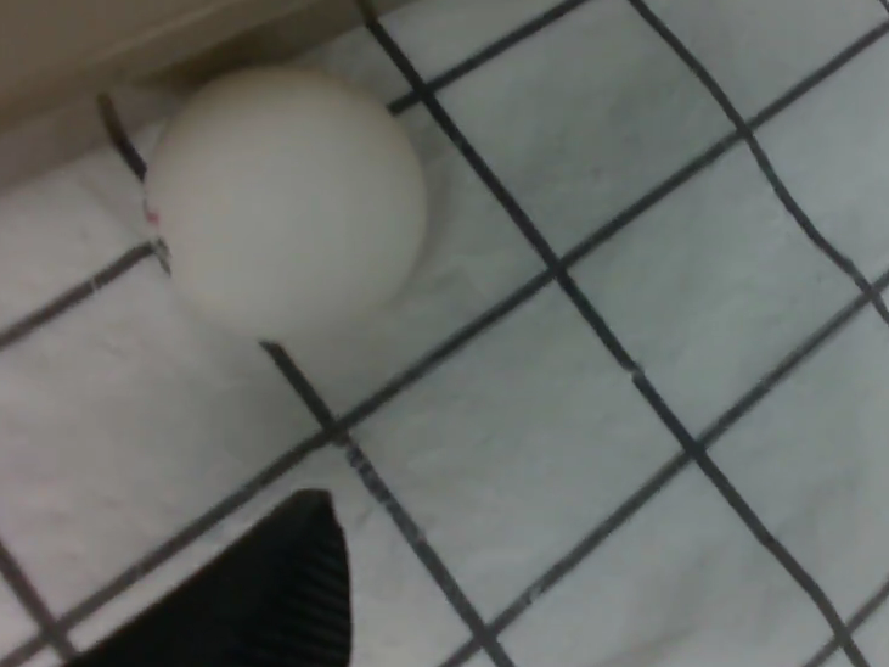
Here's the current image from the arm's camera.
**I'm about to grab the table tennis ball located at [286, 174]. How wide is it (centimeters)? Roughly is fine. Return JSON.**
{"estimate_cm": 4}

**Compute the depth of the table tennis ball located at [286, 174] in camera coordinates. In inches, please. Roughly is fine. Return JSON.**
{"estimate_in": 6}

